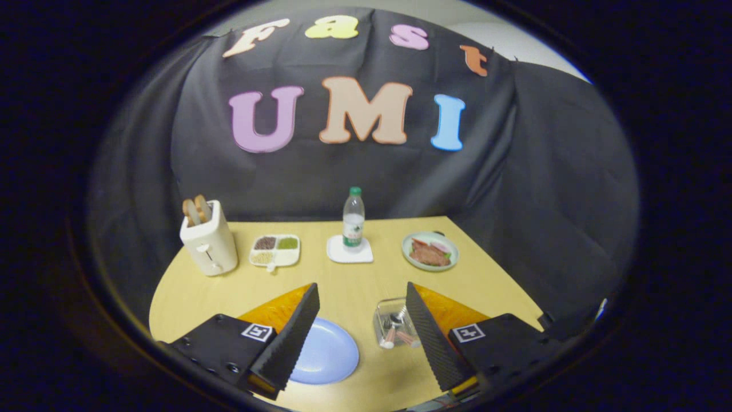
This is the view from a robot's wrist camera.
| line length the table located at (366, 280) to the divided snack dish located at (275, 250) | 29.4 centimeters |
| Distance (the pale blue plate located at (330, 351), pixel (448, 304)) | 31.6 centimeters |
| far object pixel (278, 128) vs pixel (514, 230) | Pixel (514, 230) |
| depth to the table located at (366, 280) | 48.0 centimeters |
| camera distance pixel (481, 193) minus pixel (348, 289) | 44.7 centimeters |
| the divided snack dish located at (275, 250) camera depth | 51.6 centimeters |
